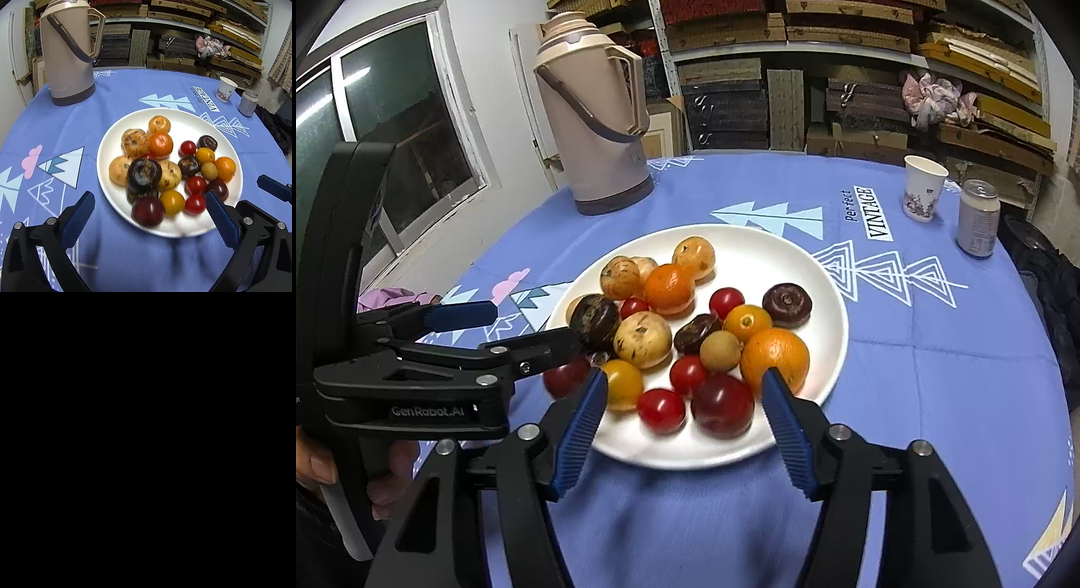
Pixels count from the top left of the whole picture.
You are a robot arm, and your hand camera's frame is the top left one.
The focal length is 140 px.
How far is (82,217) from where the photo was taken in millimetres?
84

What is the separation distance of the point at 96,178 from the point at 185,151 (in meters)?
0.16

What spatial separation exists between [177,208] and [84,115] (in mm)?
306

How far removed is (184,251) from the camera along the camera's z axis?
15.0 centimetres

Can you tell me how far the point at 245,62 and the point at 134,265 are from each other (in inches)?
66.27

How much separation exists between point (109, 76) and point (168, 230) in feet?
1.76

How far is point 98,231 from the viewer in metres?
0.16

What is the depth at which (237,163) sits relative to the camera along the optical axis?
0.22m

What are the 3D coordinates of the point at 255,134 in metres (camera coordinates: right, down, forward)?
(0.350, -0.042, 0.341)

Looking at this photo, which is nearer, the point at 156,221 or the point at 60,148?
the point at 156,221

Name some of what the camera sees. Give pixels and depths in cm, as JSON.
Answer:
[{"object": "white plate", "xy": [192, 125], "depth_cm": 29.8}, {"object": "tall beige thermos", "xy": [68, 56], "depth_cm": 25.9}, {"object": "paper cup", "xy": [226, 90], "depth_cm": 40.8}]

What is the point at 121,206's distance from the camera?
0.17 metres

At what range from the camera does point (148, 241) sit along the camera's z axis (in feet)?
0.52

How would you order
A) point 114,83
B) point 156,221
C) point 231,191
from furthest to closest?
point 114,83
point 231,191
point 156,221

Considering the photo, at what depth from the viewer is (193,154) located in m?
0.23

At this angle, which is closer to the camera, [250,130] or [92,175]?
[92,175]

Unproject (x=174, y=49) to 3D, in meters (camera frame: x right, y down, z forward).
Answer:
(0.255, -0.919, 1.051)

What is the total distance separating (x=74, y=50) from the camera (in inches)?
9.73
